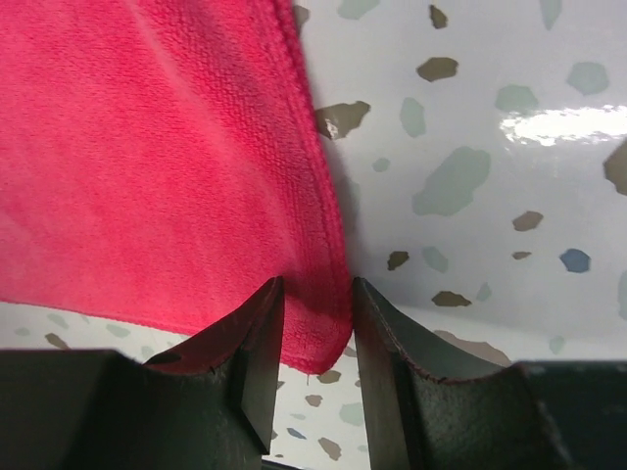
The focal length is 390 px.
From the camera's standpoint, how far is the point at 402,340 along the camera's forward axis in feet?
0.280

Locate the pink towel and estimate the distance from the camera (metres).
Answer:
[147,176], 0.149 metres

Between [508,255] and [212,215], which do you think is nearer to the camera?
[508,255]

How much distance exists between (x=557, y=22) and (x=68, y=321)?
0.273 metres

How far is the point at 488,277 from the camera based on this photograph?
0.434 feet

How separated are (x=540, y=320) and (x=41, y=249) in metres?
0.227

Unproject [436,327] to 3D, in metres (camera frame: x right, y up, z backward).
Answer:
(0.045, -0.034, -0.150)

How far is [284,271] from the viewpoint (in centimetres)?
14.9

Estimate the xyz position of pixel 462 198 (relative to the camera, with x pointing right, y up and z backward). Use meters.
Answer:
(0.044, 0.013, -0.121)

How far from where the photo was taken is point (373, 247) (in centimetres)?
14.0

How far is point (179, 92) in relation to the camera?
12.5cm

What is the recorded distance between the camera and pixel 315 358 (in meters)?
0.168

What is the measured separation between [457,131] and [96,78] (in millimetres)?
123

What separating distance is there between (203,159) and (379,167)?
6.2cm

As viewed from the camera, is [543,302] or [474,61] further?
[543,302]

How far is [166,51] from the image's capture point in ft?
0.387

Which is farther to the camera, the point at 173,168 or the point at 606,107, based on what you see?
the point at 173,168

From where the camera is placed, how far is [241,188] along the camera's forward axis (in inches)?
5.40
